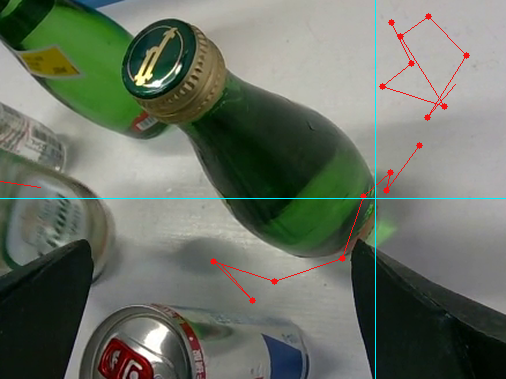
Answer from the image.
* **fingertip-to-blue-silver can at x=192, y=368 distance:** 4.2 centimetres
